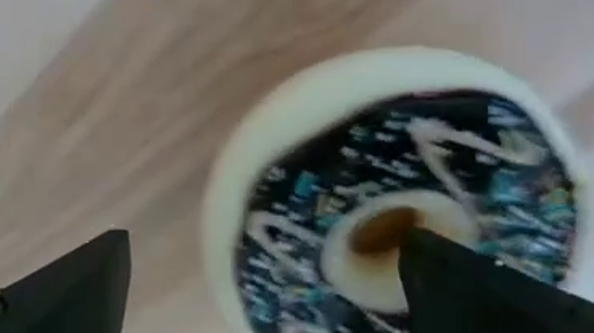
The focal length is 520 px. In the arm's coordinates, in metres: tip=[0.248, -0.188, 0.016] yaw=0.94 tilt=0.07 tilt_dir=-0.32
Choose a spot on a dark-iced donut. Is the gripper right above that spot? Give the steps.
Dark-iced donut: at (396, 219)
Where the gripper would land: (269, 254)
Offset right in the picture ≈ 0.024 m
Offset up in the picture ≈ 0.009 m
Picture right, in the arm's axes = (cos(yaw), sin(yaw)) = (cos(0.94), sin(0.94)) = (0.590, 0.808)
Picture up, in the arm's axes = (-sin(yaw), cos(yaw)) = (-0.808, 0.590)
Move = offset right · picture right + offset up · picture up = 0.024 · (0.590, 0.808) + 0.009 · (-0.808, 0.590) = (0.007, 0.025) m
Goal = tip + move = (0.248, -0.188) + (0.007, 0.025) = (0.255, -0.163) m
Distance to move = √(0.007² + 0.025²) = 0.026 m
Lined up (within 0.02 m)? 0.026 ≥ 0.02, so no
